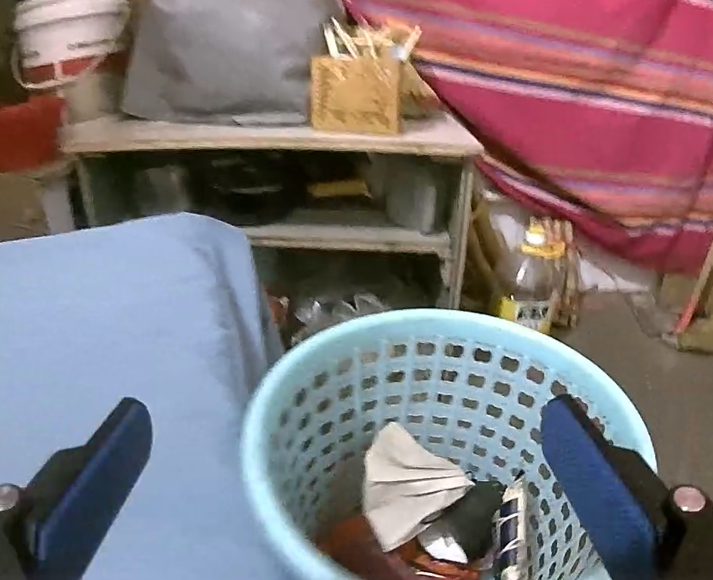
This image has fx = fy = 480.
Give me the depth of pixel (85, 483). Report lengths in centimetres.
7.4
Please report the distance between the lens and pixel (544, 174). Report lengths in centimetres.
110.9
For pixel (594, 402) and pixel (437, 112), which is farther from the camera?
pixel (437, 112)
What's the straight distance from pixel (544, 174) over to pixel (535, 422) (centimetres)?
91.9
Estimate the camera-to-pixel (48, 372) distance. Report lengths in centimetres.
30.1
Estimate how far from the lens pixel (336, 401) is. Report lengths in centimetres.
34.9
